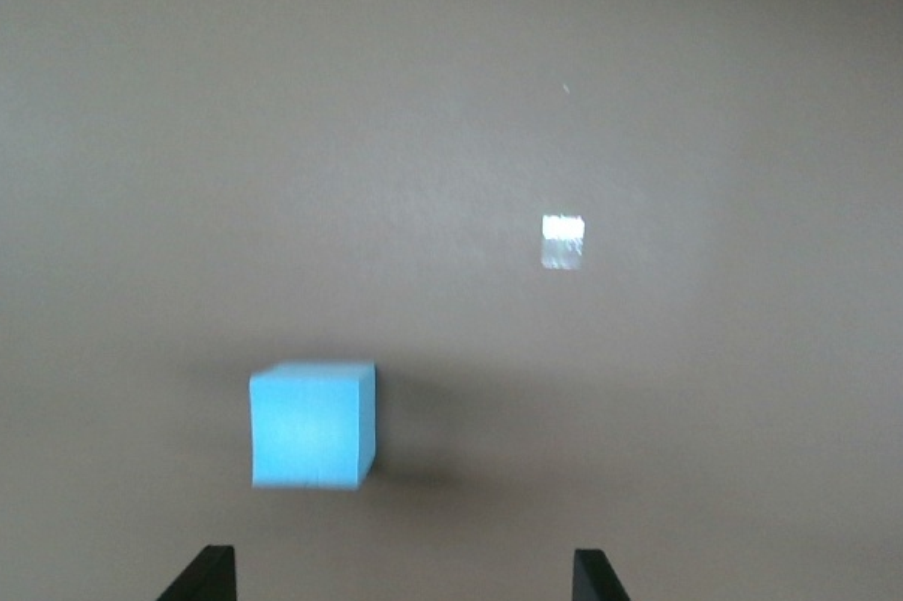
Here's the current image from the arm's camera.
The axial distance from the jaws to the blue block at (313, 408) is 156 millimetres.
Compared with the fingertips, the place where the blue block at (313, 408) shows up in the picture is higher.
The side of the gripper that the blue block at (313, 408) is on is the left.
